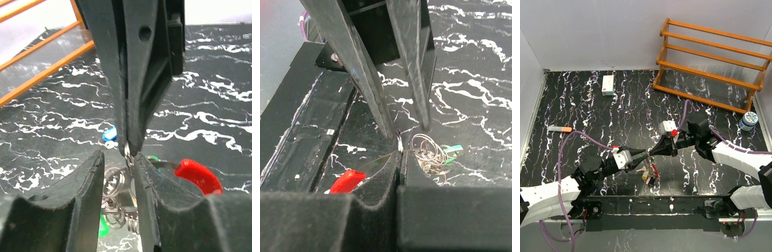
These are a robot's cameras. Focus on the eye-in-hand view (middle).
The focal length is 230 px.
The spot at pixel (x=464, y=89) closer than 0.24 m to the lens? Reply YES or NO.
NO
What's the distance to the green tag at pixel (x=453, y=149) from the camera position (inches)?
Depth: 12.2 in.
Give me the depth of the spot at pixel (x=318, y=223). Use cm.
The camera is 3.2 cm from the spot at pixel (x=318, y=223).
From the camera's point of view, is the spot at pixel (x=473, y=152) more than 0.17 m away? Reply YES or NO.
YES
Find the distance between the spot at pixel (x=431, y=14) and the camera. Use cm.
That's 46.4 cm.
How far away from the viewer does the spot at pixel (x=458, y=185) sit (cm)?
The spot at pixel (x=458, y=185) sits about 28.3 cm away.
